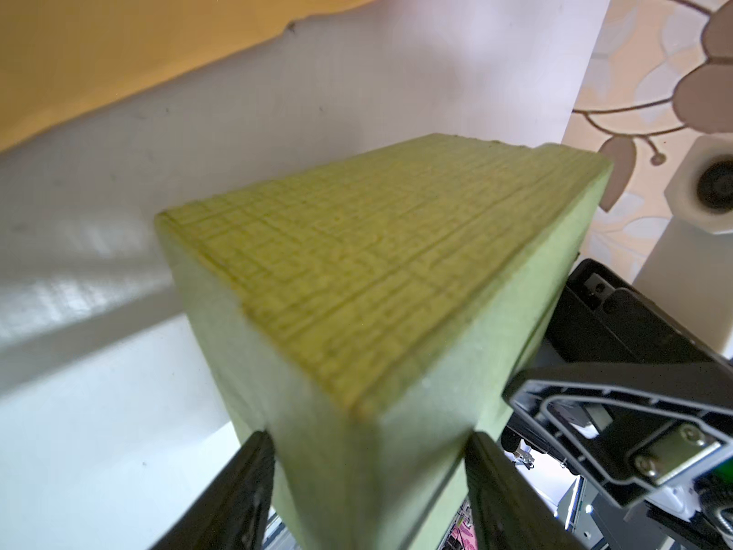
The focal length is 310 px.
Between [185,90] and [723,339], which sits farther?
[723,339]

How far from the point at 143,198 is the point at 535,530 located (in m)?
0.123

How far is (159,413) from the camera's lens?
12.4cm

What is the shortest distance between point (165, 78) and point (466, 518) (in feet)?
1.009

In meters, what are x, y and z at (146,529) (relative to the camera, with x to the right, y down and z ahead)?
(-0.101, 0.110, 0.143)

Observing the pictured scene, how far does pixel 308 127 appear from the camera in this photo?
122 millimetres

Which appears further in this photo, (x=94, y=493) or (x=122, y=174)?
(x=94, y=493)

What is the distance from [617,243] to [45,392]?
0.688 m

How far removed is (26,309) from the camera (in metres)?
0.082

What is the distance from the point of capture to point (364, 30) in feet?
0.405

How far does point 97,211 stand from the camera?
85 millimetres

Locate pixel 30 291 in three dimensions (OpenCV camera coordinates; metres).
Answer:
(-0.088, 0.004, 0.082)

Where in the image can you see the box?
[385,285]

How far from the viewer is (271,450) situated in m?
0.091

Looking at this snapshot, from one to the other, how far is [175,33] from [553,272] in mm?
134

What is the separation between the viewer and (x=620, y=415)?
5.56 inches

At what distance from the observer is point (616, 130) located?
47.4cm

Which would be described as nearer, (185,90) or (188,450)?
(185,90)
